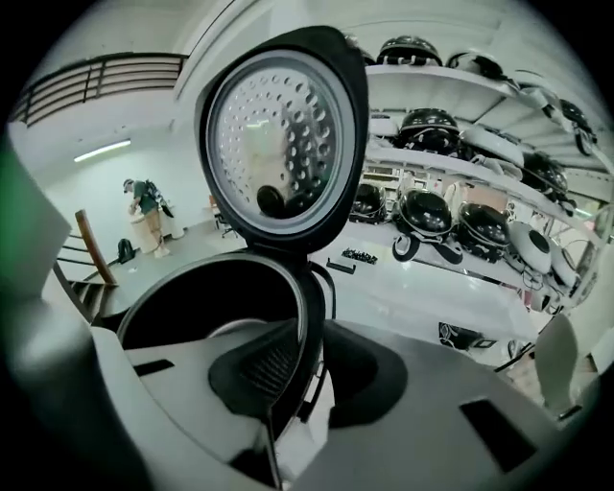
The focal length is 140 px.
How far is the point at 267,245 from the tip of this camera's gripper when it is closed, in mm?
155

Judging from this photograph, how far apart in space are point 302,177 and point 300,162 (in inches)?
0.70

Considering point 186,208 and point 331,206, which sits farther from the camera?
point 186,208

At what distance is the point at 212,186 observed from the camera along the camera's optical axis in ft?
0.720

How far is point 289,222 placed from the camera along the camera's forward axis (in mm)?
201

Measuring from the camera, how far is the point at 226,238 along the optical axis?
10.348ft

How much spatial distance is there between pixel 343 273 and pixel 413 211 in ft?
1.697

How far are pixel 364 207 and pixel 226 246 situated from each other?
9.151 feet

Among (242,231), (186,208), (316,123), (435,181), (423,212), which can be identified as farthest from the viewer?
(435,181)

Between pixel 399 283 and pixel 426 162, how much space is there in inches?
32.45

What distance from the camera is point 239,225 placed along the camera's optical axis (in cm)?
24.0

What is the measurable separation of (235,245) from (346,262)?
2.708 meters

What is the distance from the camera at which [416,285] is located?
937 mm

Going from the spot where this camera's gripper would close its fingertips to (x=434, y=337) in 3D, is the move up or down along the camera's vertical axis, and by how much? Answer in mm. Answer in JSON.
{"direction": "down", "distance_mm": 702}

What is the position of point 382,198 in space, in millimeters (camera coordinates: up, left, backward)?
(357, -500, -924)

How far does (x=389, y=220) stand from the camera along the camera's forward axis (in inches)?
37.13

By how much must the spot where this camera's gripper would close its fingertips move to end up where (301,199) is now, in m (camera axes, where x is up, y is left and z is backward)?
(0.115, 0.004, -0.070)

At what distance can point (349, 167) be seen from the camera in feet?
0.399

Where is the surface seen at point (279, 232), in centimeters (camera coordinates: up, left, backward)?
(2.4, 4.6, -21.2)

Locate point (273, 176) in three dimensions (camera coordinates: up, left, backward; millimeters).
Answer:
(95, 48, -177)

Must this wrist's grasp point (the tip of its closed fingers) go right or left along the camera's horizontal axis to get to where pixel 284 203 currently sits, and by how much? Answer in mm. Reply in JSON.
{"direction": "left", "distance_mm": 29}

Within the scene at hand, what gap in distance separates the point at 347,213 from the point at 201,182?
453.8cm

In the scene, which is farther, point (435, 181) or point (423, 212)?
point (435, 181)

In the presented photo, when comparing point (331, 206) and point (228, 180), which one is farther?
point (228, 180)

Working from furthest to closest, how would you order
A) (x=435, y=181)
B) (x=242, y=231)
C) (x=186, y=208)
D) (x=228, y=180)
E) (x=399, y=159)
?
(x=435, y=181), (x=186, y=208), (x=399, y=159), (x=242, y=231), (x=228, y=180)

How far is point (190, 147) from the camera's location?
2531mm

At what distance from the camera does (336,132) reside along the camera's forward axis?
111 millimetres
